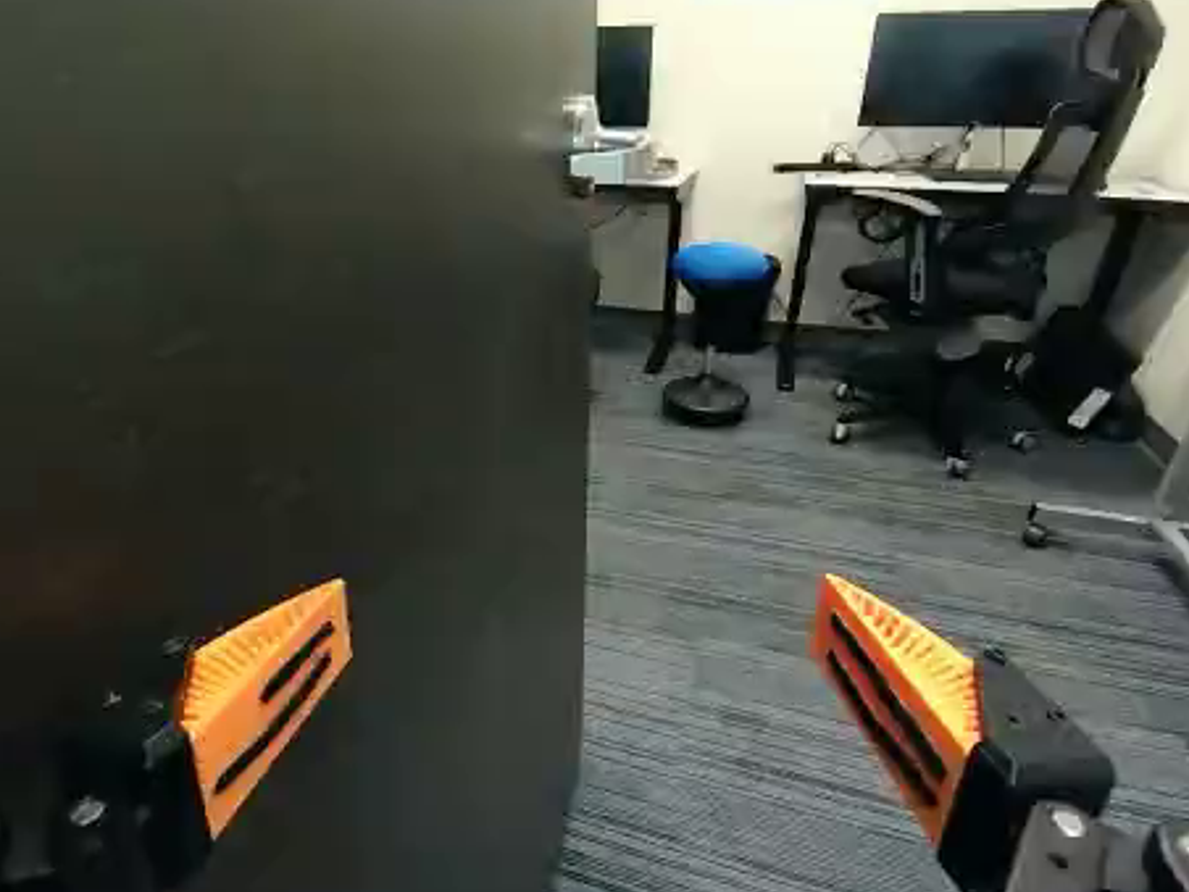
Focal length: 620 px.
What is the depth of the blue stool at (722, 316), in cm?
206.4
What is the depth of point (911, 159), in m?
2.438
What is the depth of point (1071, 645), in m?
1.319
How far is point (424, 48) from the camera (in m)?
0.271
